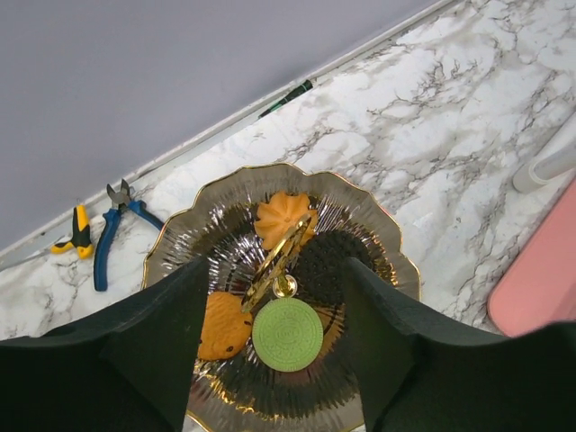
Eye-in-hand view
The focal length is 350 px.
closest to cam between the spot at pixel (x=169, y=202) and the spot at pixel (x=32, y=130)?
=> the spot at pixel (x=32, y=130)
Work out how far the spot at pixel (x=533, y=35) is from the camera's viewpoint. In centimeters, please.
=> about 56.6 cm
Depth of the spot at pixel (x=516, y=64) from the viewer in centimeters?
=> about 55.3 cm
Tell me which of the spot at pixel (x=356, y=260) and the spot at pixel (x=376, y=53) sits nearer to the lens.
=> the spot at pixel (x=356, y=260)
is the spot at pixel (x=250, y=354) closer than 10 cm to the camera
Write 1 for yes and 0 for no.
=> 0
